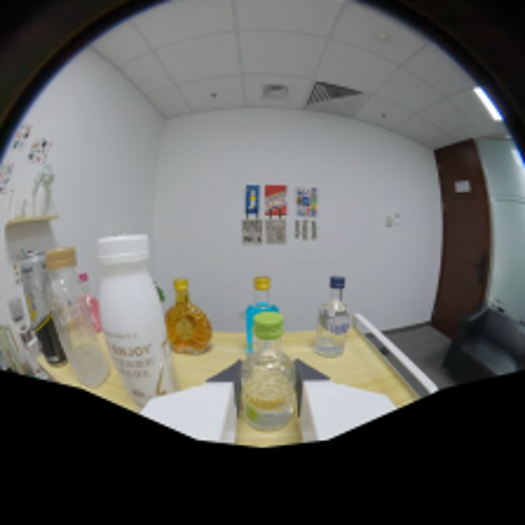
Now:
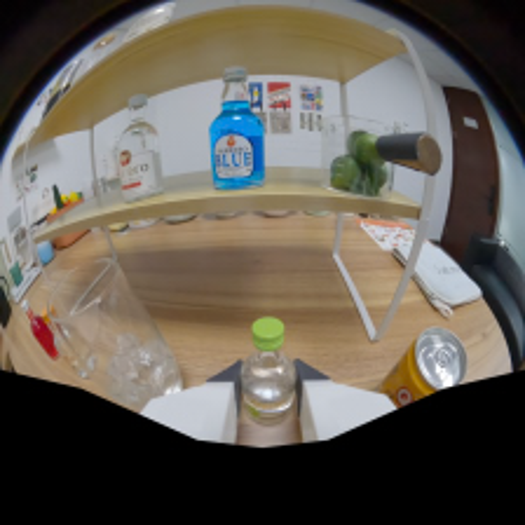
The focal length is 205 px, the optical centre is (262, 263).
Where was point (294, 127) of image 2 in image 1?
[288, 237]
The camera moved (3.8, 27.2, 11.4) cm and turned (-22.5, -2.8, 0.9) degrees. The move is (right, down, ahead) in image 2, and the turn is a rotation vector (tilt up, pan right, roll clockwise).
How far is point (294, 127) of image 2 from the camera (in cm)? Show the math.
Match in image 1: (288, 237)
Lens distortion: too large to triangulate
Estimated depth ≈ 154.0 cm
